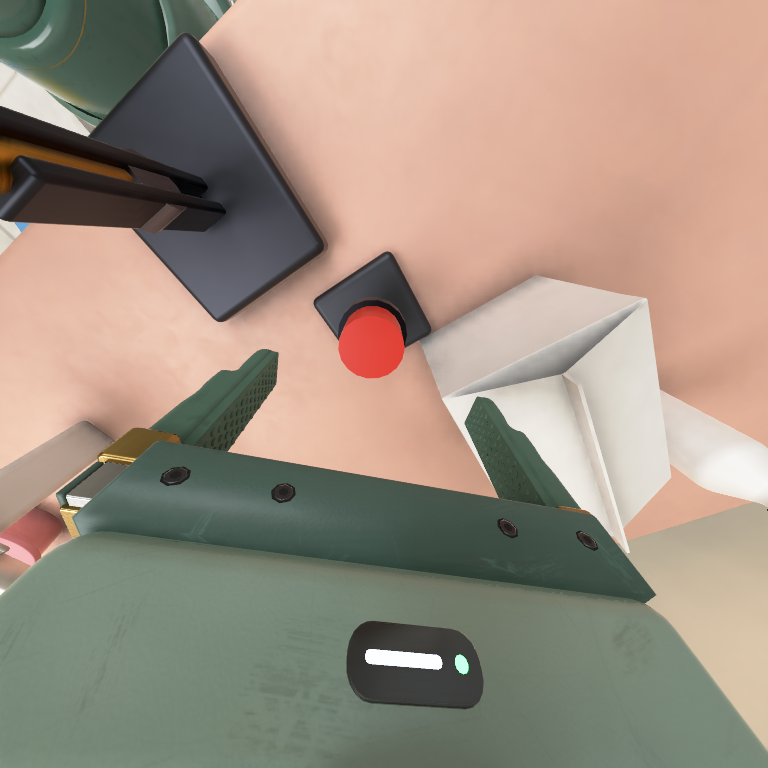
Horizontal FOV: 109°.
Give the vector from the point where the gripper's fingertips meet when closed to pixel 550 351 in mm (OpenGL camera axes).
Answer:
(114, 25, -27)

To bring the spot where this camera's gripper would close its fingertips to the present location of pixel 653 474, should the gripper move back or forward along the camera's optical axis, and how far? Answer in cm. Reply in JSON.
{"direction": "forward", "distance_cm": 7.2}

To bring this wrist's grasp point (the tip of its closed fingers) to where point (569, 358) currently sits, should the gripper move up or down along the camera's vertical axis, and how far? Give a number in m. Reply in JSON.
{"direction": "up", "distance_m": 0.020}

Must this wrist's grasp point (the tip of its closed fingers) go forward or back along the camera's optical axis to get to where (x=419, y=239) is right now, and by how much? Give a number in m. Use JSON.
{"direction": "forward", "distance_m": 0.117}

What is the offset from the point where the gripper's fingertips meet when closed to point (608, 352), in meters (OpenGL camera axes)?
(0.140, 0.023, -0.012)

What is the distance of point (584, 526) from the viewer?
0.224ft

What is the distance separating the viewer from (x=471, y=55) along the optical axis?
0.21m

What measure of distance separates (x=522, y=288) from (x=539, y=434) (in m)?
0.16

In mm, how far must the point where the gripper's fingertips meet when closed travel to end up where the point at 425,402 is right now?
215

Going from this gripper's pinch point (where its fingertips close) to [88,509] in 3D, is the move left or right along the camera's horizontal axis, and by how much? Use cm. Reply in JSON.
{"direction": "left", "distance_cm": 4.5}

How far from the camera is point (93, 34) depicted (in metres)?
0.40

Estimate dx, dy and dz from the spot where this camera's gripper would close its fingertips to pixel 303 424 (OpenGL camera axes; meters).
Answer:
(-0.108, -0.052, -0.220)

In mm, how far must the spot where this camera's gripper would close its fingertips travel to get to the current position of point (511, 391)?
88

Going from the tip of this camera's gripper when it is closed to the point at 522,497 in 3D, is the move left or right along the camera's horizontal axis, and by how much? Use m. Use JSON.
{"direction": "right", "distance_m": 0.055}

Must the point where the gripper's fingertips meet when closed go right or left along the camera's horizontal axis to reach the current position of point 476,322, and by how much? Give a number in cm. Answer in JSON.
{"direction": "right", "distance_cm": 9.5}

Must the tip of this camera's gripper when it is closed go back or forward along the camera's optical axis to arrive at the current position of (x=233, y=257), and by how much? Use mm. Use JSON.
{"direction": "forward", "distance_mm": 95}

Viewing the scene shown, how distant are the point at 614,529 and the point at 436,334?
229mm

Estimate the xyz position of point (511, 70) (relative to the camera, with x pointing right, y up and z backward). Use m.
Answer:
(0.101, 0.249, -0.215)

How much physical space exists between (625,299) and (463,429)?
0.445ft

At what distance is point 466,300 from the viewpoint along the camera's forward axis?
0.976 ft
